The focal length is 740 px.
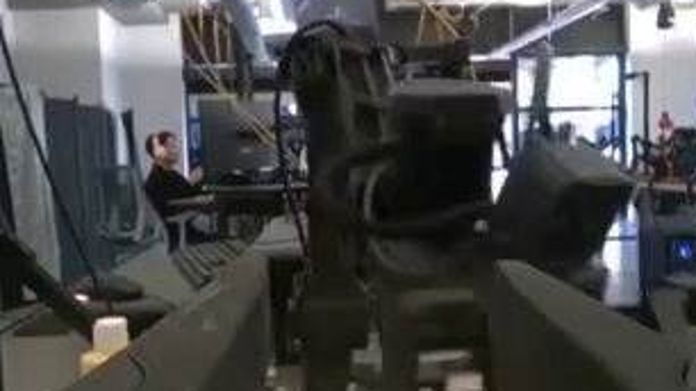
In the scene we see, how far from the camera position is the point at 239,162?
15.698 ft

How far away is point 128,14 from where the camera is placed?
18.375ft

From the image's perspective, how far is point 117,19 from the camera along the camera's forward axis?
5.602 metres

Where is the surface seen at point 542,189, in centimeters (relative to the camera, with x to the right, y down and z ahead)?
(8.4, -0.2, 32.3)

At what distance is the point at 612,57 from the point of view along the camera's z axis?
5406 millimetres

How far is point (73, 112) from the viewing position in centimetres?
546.3

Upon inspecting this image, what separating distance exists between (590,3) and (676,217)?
5.367 ft

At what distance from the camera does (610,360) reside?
7.4 cm

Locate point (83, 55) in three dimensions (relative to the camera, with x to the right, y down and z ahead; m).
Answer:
(-2.026, -1.067, 5.575)

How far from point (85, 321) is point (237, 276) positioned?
70.2cm

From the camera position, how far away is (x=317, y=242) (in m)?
0.724

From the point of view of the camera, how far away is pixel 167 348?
74mm

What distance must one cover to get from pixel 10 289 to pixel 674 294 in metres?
0.689

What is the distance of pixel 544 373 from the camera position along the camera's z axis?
8.7cm

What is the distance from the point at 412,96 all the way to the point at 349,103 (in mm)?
176

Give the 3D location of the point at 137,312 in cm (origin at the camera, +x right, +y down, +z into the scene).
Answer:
(-32.6, 18.2, 113.2)
